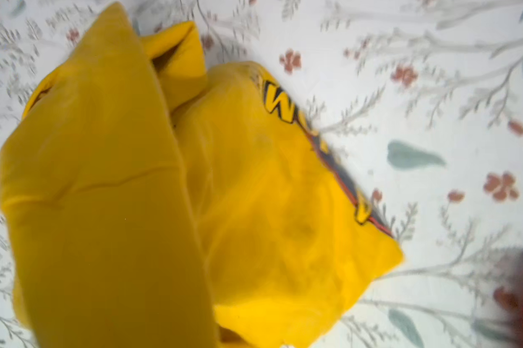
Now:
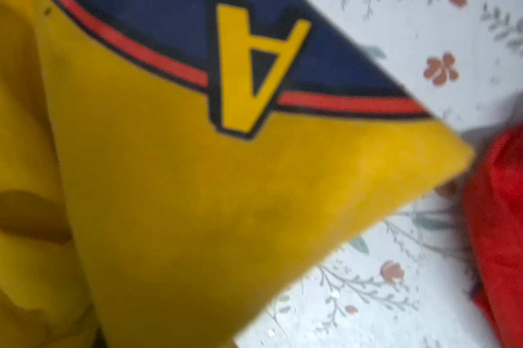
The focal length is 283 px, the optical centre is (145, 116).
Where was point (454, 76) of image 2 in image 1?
[514, 195]
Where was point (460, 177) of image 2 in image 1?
[519, 290]
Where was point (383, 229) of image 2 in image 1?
[440, 328]
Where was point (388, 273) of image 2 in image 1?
out of view
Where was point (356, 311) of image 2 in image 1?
out of view
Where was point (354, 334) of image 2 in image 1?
out of view
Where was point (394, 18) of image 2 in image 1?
[455, 133]
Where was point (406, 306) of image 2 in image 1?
out of view
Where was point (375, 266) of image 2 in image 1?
out of view
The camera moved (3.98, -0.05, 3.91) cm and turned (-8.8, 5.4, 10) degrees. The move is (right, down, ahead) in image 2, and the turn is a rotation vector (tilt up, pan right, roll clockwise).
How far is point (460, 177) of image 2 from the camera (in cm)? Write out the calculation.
Match in image 1: (519, 290)
Lens distortion: small, but non-square pixels can throw off triangulation
Depth ≈ 15.4 cm
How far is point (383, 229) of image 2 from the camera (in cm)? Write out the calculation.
Match in image 1: (440, 328)
Lens distortion: small, but non-square pixels can throw off triangulation
Depth ≈ 16.2 cm
